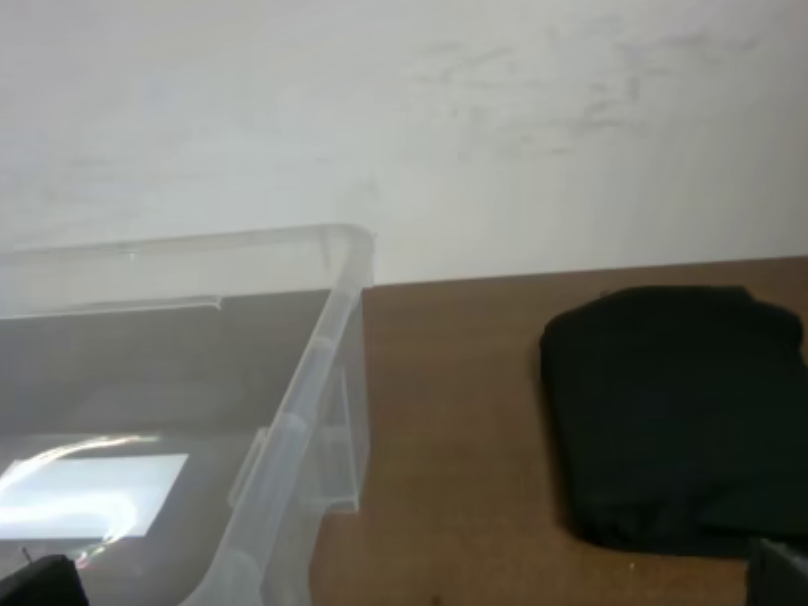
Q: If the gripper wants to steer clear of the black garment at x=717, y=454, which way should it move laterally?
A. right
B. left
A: B
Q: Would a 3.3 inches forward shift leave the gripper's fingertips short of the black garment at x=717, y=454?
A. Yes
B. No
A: A
